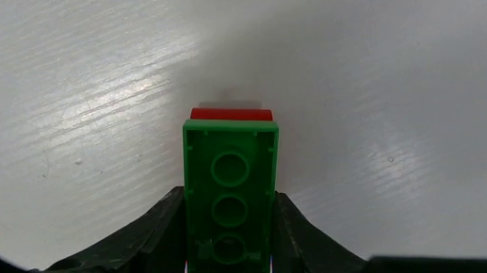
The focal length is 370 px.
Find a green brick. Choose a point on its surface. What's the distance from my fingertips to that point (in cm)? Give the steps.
Where the fingertips would meet: at (229, 199), depth ≈ 14.9 cm
Green brick: at (229, 154), depth ≈ 13.0 cm
Forward = object depth - fingertip depth = 13.0 - 14.9 = -1.9 cm
Right of the fingertips ≈ 0.1 cm
Down from the fingertips ≈ -1.8 cm
Total distance = √(forward² + right² + down²) = √((-1.9)² + 0.1² + (-1.8)²) = 2.6 cm
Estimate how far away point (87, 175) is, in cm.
16.0
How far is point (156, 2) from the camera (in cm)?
14.1
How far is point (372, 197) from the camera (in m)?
0.170
